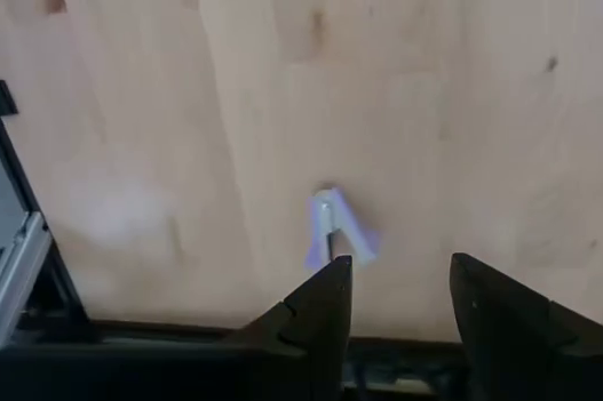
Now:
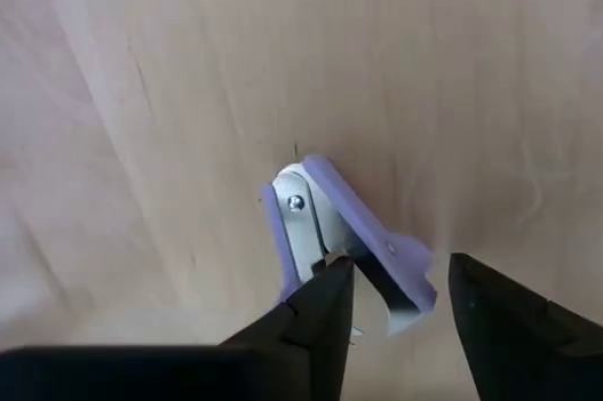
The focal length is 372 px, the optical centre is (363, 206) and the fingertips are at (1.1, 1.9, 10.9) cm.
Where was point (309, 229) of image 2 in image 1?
[329, 217]
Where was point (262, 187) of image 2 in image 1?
[306, 197]
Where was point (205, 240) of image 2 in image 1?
[272, 221]
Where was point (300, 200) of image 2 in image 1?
[326, 205]
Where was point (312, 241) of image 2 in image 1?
[329, 224]
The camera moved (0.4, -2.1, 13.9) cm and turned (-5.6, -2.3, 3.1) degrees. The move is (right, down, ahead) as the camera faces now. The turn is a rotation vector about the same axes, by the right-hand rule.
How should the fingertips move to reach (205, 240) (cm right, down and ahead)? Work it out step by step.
In image 1: (272, 221)
Lens distortion: small
Corrected for the turn = (272, 221) rotated by (5.6, 2.3, -3.1) degrees = (288, 189)
Disparity in x = 288 - 205 = 83 px
Pixels from centre = 288 - 363 = -75 px
Depth = (focal length · move right - pixels from centre · move ahead) / disparity = (372 · 0.4 - (-75) · 13.9) / 83 = (148.8 - (-1042.5)) / 83 = 1191.3 / 83 = 14.4 cm
Right of the camera = (x - centre x) · depth / focal length = (205 - 363) · 14.4 / 372 = -6.1 cm
Down from the camera = (y - centre y) · depth / focal length = (240 - 206) · 14.4 / 372 = 1.3 cm
From the fingertips = (right, down, depth) - fingertips = (-6.1, 1.3, 14.4) - (1.1, 1.9, 10.9) = (-7.2, -0.6, 3.5) cm
If I closed now, would that point be between the fingertips? no
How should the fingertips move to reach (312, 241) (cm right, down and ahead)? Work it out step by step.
In image 1: (329, 224)
Lens distortion: small
Corrected for the turn = (329, 224) rotated by (5.6, 2.3, -3.1) degrees = (344, 189)
Disparity in y = 189 - 241 = -52 px
Pixels from centre = 189 - 206 = -17 px
Depth = (focal length · move down - pixels from centre · move ahead) / disparity = (372 · (-2.1) - (-17) · 13.9) / (-52) = (-781.2 - (-236.3)) / (-52) = -544.9 / (-52) = 10.5 cm
Right of the camera = (x - centre x) · depth / focal length = (312 - 363) · 10.5 / 372 = -1.4 cm
Down from the camera = (y - centre y) · depth / focal length = (241 - 206) · 10.5 / 372 = 1.0 cm
From the fingertips = (right, down, depth) - fingertips = (-1.4, 1.0, 10.5) - (1.1, 1.9, 10.9) = (-2.5, -0.9, -0.4) cm
If I closed now, would that point be between the fingertips? maybe
